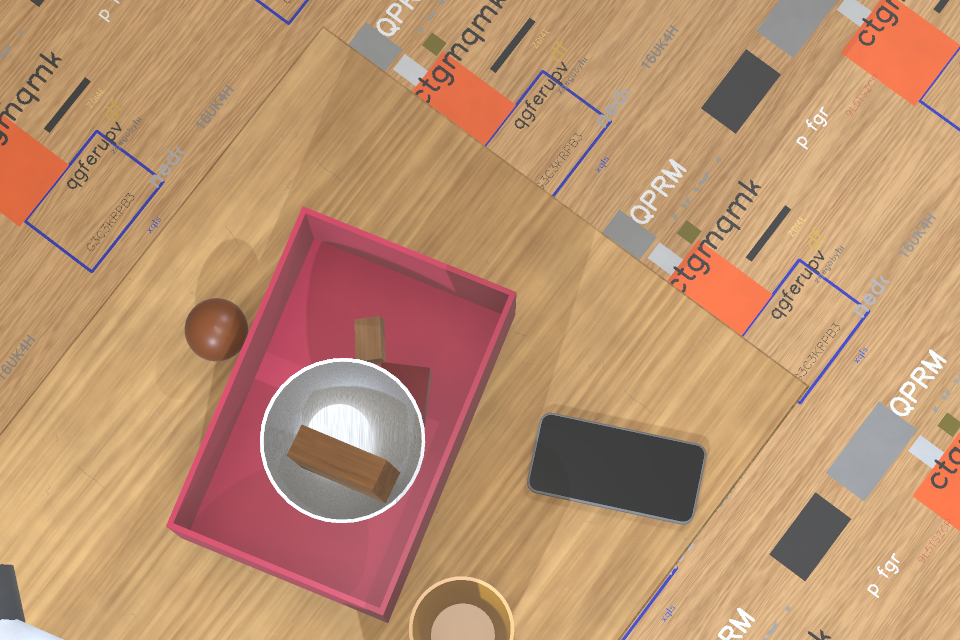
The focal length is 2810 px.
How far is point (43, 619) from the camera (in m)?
2.493
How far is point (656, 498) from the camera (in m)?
2.499
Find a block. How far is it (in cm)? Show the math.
Location: (370, 339)
Opposite edges: (369, 317), (370, 362)
Apparent span = √((370 − 369)² + (362 − 317)²) = 45 px
Actual span ≈ 4.1 cm
Depth = focal length × actual span ÷ apparent span = 2810 × 4.1 ÷ 45 = 256.0 cm
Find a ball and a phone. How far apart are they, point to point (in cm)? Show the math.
Ball: at (216, 329), depth ≈ 247.7 cm
Phone: at (616, 468), depth ≈ 250.4 cm
Gap in the image plane ≈ 37.6 cm
Depth gap = 250.4 − 247.7 = 2.7 cm
Distance = √(gap in the image plane² + depth gap²) = √(37.6² + 2.7²) = 37.7 cm
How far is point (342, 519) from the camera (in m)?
2.415
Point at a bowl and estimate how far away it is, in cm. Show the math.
Location: (351, 418)
Opposite edges: (260, 440), (424, 440)
Apparent span = 424 − 260 = 164 px
Actual span ≈ 14.2 cm
Depth = focal length × actual span ÷ apparent span = 2810 × 14.2 ÷ 164 = 243.3 cm
